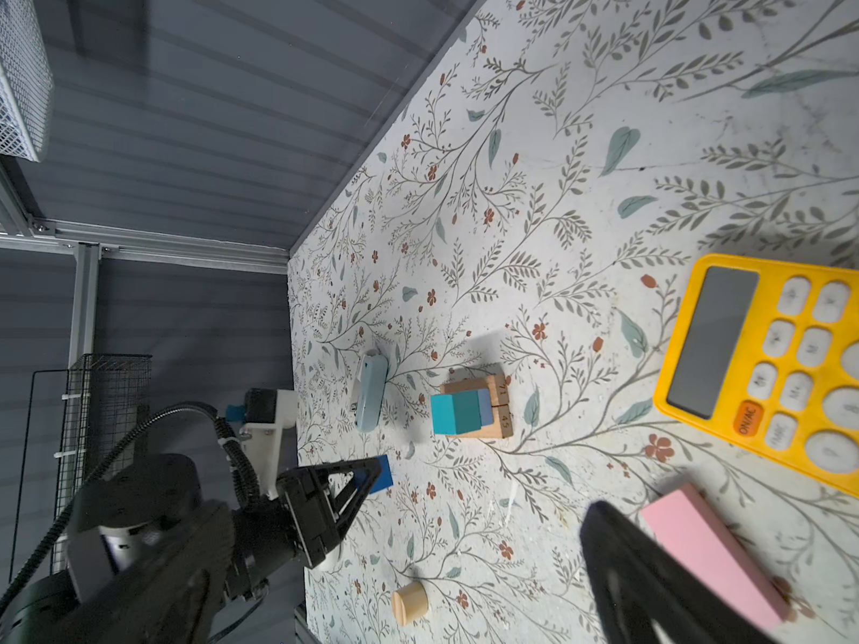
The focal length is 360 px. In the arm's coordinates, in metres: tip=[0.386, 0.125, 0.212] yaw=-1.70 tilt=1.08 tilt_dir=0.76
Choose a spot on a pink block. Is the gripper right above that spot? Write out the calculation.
Pink block: pixel (692, 533)
Spot straight below the gripper: (690, 432)
Offset right in the picture ≈ 0.001 m
Offset up in the picture ≈ -0.048 m
Picture right, in the arm's axes = (cos(yaw), sin(yaw)) = (cos(-1.70), sin(-1.70)) = (-0.129, -0.992)
Picture up, in the arm's axes = (-sin(yaw), cos(yaw)) = (0.992, -0.129)
Move = offset right · picture right + offset up · picture up = 0.001 · (-0.129, -0.992) + (-0.048) · (0.992, -0.129) = (-0.048, 0.005) m
Goal = tip + move = (0.386, 0.125) + (-0.048, 0.005) = (0.338, 0.130) m
Length of the move = √((-0.048)² + 0.005²) = 0.048 m
Lined up (within 0.02 m)? 0.048 ≥ 0.02, so no
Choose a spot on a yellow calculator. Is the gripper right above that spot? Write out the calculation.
Yellow calculator: pixel (803, 367)
Spot straight below the gripper: (690, 432)
Offset right in the picture ≈ 0.050 m
Offset up in the picture ≈ 0.035 m
Picture right, in the arm's axes = (cos(yaw), sin(yaw)) = (cos(-1.70), sin(-1.70)) = (-0.129, -0.992)
Picture up, in the arm's axes = (-sin(yaw), cos(yaw)) = (0.992, -0.129)
Move = offset right · picture right + offset up · picture up = 0.050 · (-0.129, -0.992) + 0.035 · (0.992, -0.129) = (0.028, -0.054) m
Goal = tip + move = (0.386, 0.125) + (0.028, -0.054) = (0.414, 0.071) m
Length of the move = √(0.028² + (-0.054)²) = 0.061 m
Lined up (within 0.02 m)? 0.061 ≥ 0.02, so no
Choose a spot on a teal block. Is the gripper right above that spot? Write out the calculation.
Teal block: pixel (456, 408)
Spot straight below the gripper: (690, 432)
Offset right in the picture ≈ -0.138 m
Offset up in the picture ≈ 0.003 m
Picture right, in the arm's axes = (cos(yaw), sin(yaw)) = (cos(-1.70), sin(-1.70)) = (-0.129, -0.992)
Picture up, in the arm's axes = (-sin(yaw), cos(yaw)) = (0.992, -0.129)
Move = offset right · picture right + offset up · picture up = -0.138 · (-0.129, -0.992) + 0.003 · (0.992, -0.129) = (0.021, 0.137) m
Goal = tip + move = (0.386, 0.125) + (0.021, 0.137) = (0.407, 0.262) m
Length of the move = √(0.021² + 0.137²) = 0.139 m
Lined up (within 0.02 m)? 0.139 ≥ 0.02, so no
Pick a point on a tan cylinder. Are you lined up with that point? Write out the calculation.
Tan cylinder: pixel (409, 600)
Spot straight below the gripper: (690, 432)
Offset right in the picture ≈ -0.267 m
Offset up in the picture ≈ -0.204 m
Picture right, in the arm's axes = (cos(yaw), sin(yaw)) = (cos(-1.70), sin(-1.70)) = (-0.129, -0.992)
Picture up, in the arm's axes = (-sin(yaw), cos(yaw)) = (0.992, -0.129)
Move = offset right · picture right + offset up · picture up = -0.267 · (-0.129, -0.992) + (-0.204) · (0.992, -0.129) = (-0.168, 0.291) m
Goal = tip + move = (0.386, 0.125) + (-0.168, 0.291) = (0.218, 0.416) m
Length of the move = √((-0.168)² + 0.291²) = 0.336 m
Lined up (within 0.02 m)? 0.336 ≥ 0.02, so no
